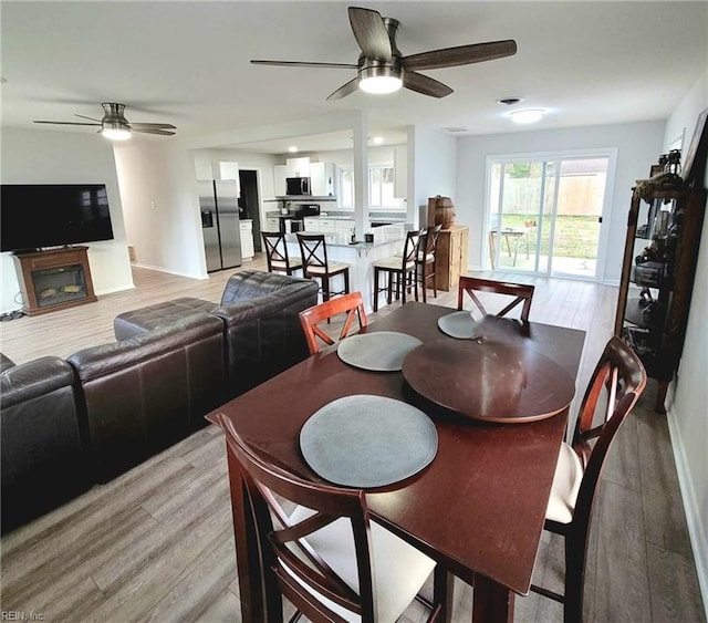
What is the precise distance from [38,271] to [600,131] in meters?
8.17

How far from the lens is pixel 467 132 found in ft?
21.4

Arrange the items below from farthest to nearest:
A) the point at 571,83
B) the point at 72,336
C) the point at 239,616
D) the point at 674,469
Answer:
the point at 72,336 > the point at 571,83 > the point at 674,469 > the point at 239,616

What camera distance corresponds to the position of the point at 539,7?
1990mm

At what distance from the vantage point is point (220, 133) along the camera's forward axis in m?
6.11

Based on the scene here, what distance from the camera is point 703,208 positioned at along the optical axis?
8.23 ft

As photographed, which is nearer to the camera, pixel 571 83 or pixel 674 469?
pixel 674 469

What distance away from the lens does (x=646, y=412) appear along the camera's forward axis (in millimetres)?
2807

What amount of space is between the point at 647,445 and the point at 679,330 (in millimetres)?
825

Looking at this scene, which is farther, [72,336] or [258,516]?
[72,336]

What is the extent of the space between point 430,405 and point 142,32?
100.0 inches

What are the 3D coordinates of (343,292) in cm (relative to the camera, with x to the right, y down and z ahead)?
(-13, -24, 500)

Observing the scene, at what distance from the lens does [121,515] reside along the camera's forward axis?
1962mm

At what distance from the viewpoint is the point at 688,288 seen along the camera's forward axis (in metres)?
2.61

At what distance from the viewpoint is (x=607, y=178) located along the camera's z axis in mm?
5992

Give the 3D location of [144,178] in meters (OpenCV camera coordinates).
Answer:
(-4.00, -2.54, 7.63)

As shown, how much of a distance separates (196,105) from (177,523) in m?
3.94

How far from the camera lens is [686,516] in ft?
6.16

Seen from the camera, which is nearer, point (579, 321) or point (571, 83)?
point (571, 83)

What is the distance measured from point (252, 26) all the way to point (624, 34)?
215 cm

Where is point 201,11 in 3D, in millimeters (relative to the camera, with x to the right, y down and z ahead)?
(-753, -1483, 1978)

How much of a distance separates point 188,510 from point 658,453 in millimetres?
2650

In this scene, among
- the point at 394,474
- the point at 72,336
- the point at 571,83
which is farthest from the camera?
the point at 72,336
